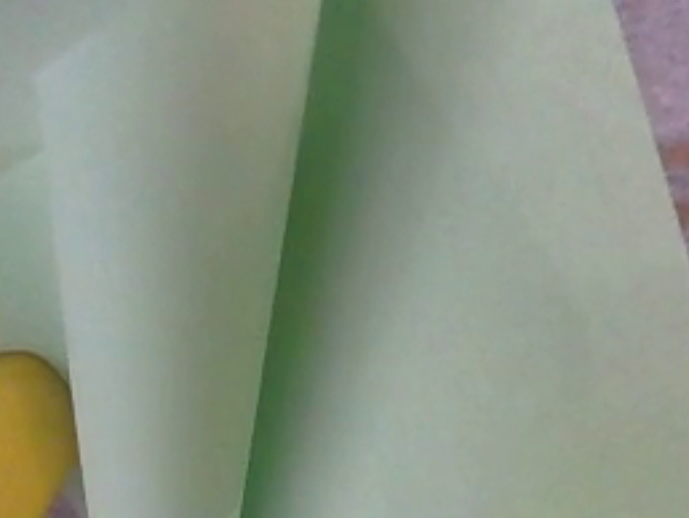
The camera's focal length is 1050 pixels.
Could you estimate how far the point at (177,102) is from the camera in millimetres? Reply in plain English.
89 millimeters or so.

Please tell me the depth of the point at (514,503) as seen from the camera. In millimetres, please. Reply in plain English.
87 millimeters, roughly.

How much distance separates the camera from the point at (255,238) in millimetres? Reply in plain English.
Depth: 93 millimeters.

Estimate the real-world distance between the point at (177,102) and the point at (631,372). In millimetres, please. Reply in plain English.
43 millimeters or so.

